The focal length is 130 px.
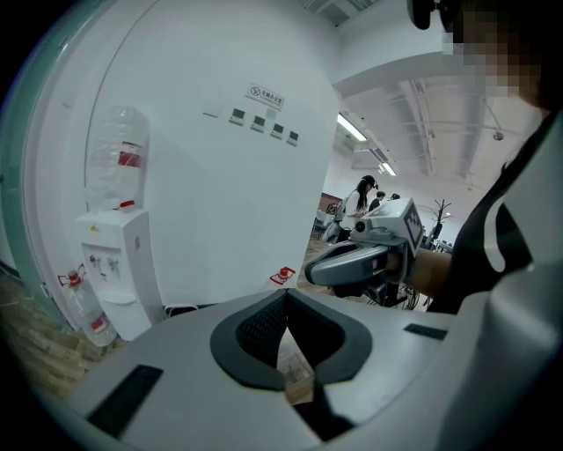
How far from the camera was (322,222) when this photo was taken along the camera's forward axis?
3.842 m

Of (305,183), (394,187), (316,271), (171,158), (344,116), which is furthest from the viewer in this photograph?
(394,187)

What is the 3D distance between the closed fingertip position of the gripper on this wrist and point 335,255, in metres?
0.110

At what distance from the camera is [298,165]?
910 mm

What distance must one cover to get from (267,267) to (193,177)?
850 millimetres

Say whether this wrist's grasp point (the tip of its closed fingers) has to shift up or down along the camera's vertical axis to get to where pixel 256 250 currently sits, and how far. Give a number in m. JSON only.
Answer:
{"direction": "down", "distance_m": 0.137}

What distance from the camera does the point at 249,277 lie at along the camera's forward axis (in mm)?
1027

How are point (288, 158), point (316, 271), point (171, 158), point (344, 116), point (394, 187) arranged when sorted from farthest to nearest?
point (394, 187), point (344, 116), point (288, 158), point (171, 158), point (316, 271)

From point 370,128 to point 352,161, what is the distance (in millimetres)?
1640

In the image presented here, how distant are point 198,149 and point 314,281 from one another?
82.8 cm

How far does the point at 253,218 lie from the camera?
888 millimetres

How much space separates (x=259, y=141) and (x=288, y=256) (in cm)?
92.1

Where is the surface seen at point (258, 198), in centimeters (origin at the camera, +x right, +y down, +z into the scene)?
(-15.7, -17.6, 85.5)

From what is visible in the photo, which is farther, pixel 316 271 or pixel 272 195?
pixel 272 195

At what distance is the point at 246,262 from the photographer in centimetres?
96.8

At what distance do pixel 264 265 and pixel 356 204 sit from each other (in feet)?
4.780

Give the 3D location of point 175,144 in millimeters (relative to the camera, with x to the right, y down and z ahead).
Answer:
(-570, -436, 530)

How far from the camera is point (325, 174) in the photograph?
3.458 ft

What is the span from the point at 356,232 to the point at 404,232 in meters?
0.075

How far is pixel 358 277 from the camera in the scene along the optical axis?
136 mm

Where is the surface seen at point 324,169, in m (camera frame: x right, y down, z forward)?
(0.349, -0.464, 1.029)

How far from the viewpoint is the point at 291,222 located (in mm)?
1041

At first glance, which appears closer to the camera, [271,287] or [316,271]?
[316,271]

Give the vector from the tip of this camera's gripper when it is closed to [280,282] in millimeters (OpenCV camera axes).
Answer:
(-22, 359, 804)

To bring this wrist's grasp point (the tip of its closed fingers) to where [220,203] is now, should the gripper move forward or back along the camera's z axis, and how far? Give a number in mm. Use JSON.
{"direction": "forward", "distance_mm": 644}

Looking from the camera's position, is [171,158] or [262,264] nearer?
[171,158]

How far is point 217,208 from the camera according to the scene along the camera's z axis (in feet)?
2.477
